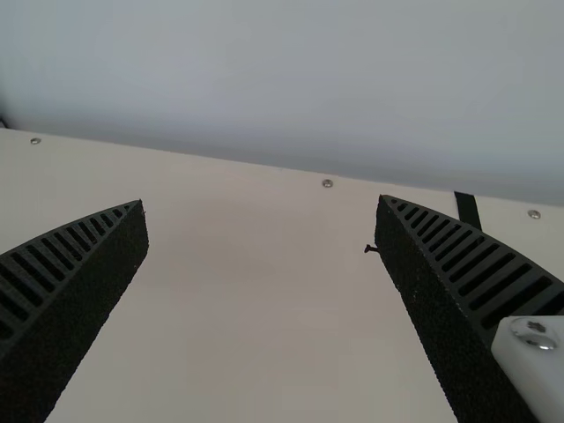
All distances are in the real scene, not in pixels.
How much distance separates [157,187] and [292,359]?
275mm

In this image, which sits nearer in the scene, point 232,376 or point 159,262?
point 232,376

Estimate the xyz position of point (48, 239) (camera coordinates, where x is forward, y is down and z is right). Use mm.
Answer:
(90, 7, -62)

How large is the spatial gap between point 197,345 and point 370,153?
1.060 feet

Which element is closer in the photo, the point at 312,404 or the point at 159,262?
the point at 312,404

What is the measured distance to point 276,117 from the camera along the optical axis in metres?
0.468

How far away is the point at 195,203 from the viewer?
0.429 metres

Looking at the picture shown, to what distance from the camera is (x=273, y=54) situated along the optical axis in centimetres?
40.6

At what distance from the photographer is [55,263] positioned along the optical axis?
84mm

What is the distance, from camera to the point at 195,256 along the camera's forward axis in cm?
37.7

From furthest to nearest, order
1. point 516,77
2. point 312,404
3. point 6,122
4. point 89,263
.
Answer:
point 6,122 → point 516,77 → point 312,404 → point 89,263

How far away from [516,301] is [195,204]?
0.391 m

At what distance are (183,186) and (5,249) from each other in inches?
8.13

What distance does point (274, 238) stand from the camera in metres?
0.395

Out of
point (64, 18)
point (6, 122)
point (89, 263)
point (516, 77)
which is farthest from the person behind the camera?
point (6, 122)

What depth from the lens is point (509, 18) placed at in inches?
13.16

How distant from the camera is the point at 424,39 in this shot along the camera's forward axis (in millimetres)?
361

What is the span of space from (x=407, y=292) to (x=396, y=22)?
346 mm

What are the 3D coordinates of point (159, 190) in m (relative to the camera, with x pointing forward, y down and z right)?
(0.443, -0.026, -0.158)

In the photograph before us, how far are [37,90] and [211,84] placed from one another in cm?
28.1

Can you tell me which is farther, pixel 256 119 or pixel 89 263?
pixel 256 119

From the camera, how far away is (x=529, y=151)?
0.425 metres

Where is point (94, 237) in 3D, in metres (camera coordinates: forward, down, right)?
(0.096, 0.007, -0.052)
